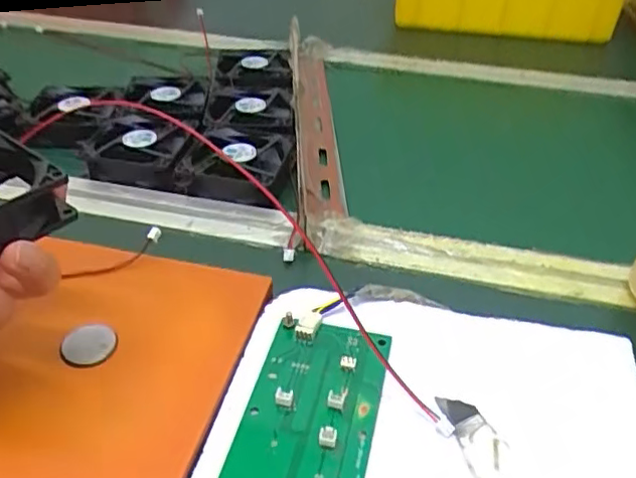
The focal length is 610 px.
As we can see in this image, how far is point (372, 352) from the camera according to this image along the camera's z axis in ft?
1.11

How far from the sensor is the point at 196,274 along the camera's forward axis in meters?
0.38

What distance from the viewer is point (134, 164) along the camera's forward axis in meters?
0.49

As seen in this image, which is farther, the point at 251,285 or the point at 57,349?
the point at 251,285

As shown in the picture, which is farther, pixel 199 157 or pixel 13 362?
pixel 199 157

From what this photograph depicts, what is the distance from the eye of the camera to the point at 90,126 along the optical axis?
536 millimetres

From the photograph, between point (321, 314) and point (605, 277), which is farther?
point (605, 277)

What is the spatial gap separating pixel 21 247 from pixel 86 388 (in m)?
0.09

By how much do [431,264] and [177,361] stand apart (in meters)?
0.19

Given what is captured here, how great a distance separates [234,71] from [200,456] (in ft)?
1.40

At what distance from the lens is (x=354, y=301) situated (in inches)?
14.54

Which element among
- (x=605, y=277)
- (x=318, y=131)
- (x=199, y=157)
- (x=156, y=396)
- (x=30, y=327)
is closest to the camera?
(x=156, y=396)

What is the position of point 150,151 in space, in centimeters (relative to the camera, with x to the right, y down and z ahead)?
(-14.1, -7.4, 51.5)

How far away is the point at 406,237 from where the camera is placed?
1.454 feet

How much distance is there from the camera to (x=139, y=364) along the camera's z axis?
0.33 metres

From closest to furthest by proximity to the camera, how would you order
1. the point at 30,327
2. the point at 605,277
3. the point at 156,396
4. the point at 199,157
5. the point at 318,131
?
the point at 156,396, the point at 30,327, the point at 605,277, the point at 199,157, the point at 318,131

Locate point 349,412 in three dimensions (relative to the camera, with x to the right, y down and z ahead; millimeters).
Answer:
(16, 87, 307)

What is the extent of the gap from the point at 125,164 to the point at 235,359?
0.763 ft

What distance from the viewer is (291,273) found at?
42.1 cm

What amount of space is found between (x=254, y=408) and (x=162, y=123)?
0.976 ft

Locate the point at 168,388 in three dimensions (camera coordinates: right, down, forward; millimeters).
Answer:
(-76, 76, 311)

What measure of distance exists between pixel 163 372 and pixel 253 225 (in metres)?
0.17

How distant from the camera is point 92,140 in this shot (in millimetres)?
514
